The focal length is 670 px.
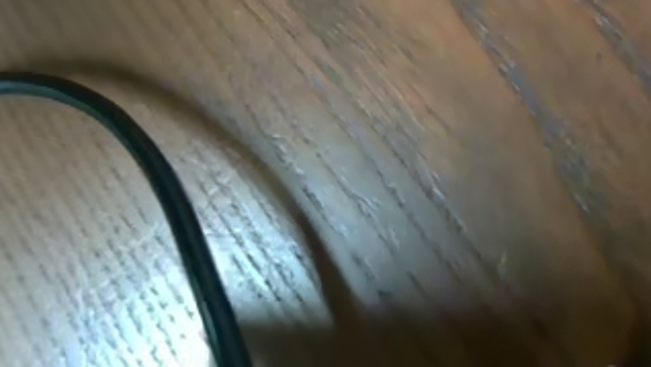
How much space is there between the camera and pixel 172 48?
124 mm

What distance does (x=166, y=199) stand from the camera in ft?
0.380

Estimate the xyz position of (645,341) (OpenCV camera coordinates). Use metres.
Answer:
(0.046, 0.023, 0.096)

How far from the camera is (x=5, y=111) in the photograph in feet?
0.452

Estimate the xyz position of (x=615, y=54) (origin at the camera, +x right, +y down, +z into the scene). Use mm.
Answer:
(42, -19, 99)

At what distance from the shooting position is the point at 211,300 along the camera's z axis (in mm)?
109

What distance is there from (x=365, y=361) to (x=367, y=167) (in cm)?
3.2

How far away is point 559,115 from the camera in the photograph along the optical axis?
0.101 m

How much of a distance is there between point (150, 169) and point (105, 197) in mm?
17

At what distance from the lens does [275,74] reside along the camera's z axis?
11.7 cm

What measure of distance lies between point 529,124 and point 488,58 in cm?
1.2

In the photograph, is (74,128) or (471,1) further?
(74,128)

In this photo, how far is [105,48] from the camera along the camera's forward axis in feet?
0.423

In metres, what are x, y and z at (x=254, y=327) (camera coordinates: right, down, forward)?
(-0.013, 0.025, 0.117)

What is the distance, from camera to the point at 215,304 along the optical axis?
109 mm

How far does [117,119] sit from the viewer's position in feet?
0.399

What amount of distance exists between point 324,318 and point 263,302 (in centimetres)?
1.2

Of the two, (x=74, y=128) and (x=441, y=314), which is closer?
(x=441, y=314)

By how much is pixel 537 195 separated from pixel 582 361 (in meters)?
0.025

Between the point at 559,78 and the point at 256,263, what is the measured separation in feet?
0.189

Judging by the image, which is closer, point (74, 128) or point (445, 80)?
point (445, 80)
